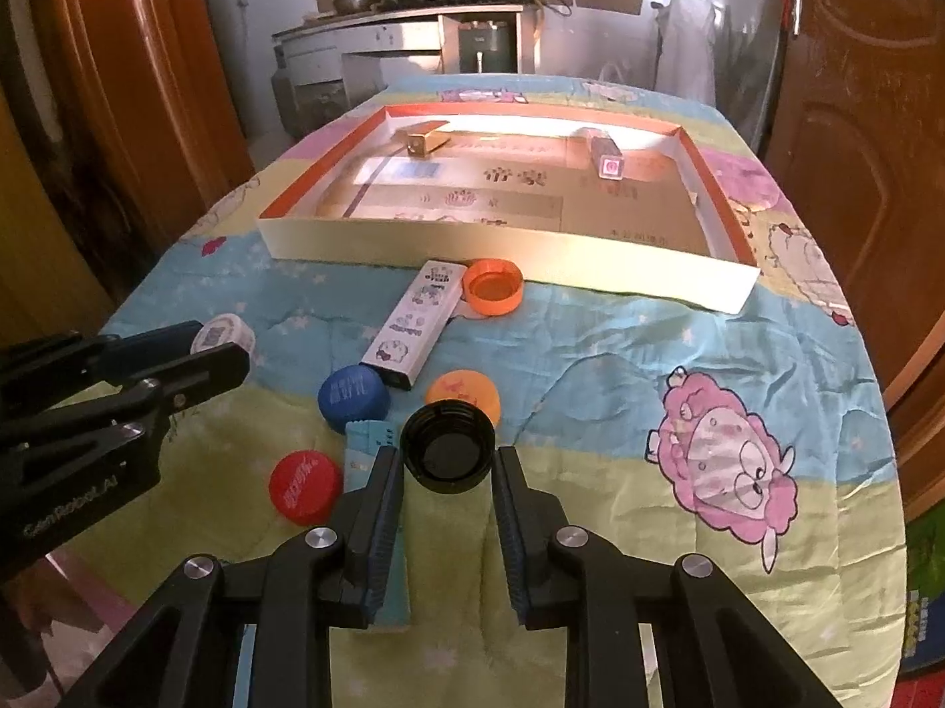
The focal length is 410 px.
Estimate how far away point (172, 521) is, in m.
0.14
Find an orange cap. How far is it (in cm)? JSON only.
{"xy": [492, 284], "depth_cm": 21.0}
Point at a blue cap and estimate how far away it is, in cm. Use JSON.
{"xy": [355, 393], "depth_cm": 16.7}
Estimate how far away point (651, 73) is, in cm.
149.1
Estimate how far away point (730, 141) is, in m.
0.38
